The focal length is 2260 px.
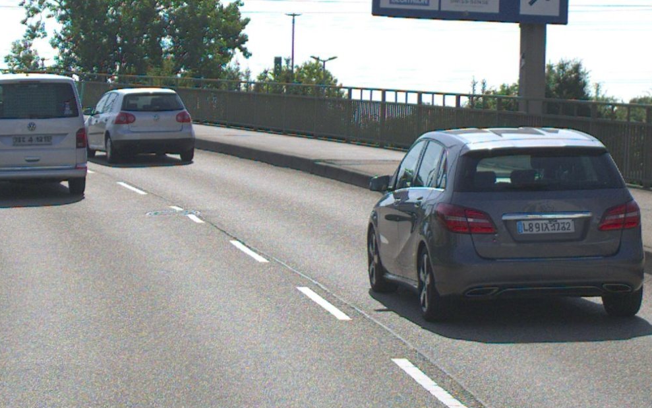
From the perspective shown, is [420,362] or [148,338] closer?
[420,362]

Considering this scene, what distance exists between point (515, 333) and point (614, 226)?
1.16m

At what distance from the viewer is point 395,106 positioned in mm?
47941

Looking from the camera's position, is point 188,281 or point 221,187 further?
point 221,187

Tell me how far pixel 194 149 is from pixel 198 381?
29806 millimetres

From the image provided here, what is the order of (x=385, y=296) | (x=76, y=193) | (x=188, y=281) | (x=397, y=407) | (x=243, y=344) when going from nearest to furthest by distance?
1. (x=397, y=407)
2. (x=243, y=344)
3. (x=385, y=296)
4. (x=188, y=281)
5. (x=76, y=193)

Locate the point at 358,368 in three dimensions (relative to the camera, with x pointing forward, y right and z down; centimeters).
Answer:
(1535, 22, 111)

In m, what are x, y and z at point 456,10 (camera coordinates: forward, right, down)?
(39.20, 2.26, -3.33)

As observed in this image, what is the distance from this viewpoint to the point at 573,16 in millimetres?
39689

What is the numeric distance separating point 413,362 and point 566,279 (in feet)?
6.64

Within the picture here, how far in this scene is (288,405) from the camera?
1340cm

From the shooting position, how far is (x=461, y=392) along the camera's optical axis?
556 inches

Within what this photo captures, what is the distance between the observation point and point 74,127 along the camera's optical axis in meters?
35.0

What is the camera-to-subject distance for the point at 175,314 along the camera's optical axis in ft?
63.4

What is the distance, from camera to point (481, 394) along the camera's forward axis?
14.0 metres

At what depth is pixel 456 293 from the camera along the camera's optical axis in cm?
1734

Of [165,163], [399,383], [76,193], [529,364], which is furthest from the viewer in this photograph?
[165,163]

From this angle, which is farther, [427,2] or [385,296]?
[427,2]

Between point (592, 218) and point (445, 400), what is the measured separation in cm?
393

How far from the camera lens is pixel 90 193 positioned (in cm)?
3665

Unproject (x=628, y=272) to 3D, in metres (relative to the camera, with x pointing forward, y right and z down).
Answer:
(17.17, 2.29, 0.51)

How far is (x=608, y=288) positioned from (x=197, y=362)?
3432mm

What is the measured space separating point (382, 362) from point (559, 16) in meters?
24.6
